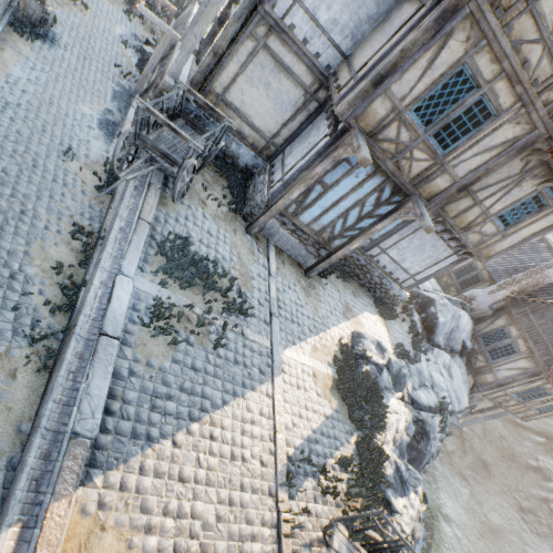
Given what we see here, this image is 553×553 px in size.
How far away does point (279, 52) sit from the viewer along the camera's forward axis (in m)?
9.82

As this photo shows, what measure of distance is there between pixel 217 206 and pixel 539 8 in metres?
7.96

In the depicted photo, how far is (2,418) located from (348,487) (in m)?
7.18

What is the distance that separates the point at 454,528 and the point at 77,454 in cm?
3358

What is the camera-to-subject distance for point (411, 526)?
28.0 feet

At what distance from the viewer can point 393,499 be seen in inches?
351

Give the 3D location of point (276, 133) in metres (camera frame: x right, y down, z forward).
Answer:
(-0.05, -4.43, 11.41)

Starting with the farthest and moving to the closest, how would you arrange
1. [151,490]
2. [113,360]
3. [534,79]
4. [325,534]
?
[534,79] > [325,534] > [113,360] > [151,490]

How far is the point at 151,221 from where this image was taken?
794cm

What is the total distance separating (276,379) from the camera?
831cm

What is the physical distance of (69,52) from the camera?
14693 mm

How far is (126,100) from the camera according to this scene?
51.7 ft

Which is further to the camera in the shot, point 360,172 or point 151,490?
point 360,172

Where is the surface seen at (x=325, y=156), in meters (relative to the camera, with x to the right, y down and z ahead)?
(1.19, -2.98, 9.25)

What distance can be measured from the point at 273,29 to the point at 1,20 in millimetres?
10242

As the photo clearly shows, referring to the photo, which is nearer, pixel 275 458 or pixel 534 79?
pixel 275 458

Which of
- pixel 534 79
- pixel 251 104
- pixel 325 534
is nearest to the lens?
pixel 325 534

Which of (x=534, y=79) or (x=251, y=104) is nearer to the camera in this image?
(x=534, y=79)

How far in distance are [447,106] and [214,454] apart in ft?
29.6

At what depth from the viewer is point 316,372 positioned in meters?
9.68

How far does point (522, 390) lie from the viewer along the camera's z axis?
60.4 feet

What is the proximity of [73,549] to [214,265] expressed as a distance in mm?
6091

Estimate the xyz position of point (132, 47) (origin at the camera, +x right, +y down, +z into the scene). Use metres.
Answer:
(-7.54, -11.84, 18.69)
